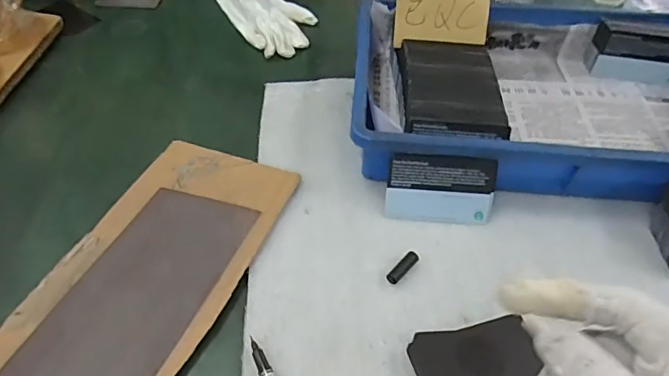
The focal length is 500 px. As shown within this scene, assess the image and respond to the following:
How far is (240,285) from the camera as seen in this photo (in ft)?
1.230

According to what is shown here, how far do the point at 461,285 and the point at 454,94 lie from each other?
178mm

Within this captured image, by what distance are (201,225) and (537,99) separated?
0.368 metres

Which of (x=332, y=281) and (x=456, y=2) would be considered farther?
(x=456, y=2)

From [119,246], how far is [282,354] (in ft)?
0.525

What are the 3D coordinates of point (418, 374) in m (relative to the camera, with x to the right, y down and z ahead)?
(0.055, 0.123, 0.330)

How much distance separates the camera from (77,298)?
13.99 inches

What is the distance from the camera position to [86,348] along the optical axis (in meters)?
0.328

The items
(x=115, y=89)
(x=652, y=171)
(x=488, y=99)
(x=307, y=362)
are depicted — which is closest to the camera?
(x=307, y=362)

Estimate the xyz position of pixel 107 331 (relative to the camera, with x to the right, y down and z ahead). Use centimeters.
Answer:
(-15.9, 10.1, 33.7)

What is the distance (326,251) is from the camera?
399 mm

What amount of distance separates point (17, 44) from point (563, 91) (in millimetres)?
613

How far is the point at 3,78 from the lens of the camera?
1.676ft

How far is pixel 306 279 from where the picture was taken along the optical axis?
38.0cm

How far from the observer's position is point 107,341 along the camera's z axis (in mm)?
332

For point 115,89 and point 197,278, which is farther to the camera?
point 115,89

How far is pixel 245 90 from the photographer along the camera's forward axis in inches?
21.24

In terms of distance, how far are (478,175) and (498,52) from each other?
23.7 cm

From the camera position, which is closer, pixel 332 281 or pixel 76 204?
pixel 332 281

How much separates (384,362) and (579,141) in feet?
0.982

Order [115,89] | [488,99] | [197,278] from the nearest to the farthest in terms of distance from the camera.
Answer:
[197,278] → [488,99] → [115,89]

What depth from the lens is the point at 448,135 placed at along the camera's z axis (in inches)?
16.86

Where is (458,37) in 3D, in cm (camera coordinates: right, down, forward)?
(12.5, -15.3, 52.1)
